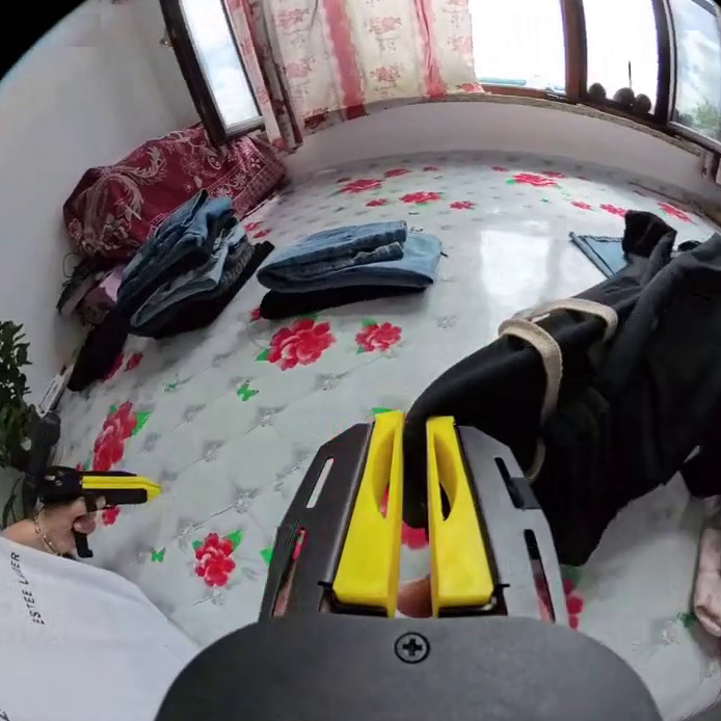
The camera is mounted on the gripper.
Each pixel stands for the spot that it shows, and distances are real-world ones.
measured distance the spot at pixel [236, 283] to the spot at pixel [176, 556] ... 68.7 cm
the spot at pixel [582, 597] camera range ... 17.9 cm
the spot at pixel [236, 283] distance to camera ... 80.0 cm
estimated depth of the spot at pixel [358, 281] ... 58.5 cm
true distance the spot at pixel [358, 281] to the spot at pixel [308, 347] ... 16.5 cm
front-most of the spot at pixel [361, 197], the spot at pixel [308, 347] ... The spot at pixel [308, 347]
